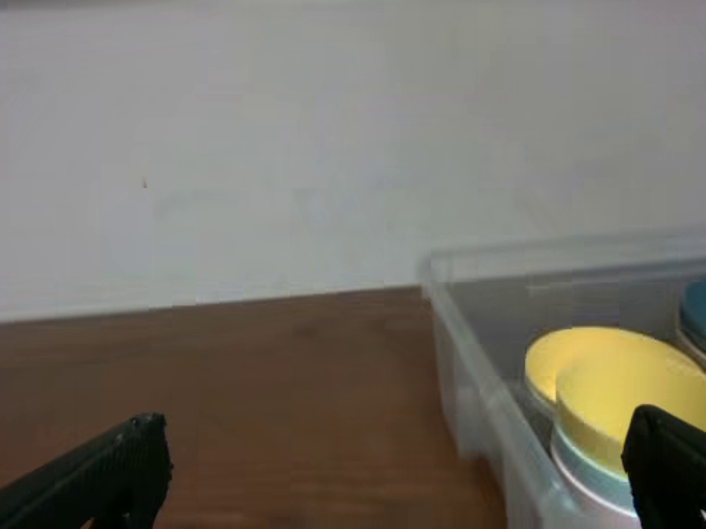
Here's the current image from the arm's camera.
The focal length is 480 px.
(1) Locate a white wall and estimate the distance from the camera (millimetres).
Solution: (355, 147), 574 mm
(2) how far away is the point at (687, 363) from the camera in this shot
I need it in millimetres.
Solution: 319 mm.
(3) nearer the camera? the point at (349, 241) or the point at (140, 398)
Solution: The point at (140, 398).
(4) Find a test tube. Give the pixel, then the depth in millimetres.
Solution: No test tube in this image.
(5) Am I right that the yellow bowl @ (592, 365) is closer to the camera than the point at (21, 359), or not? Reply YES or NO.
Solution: YES.
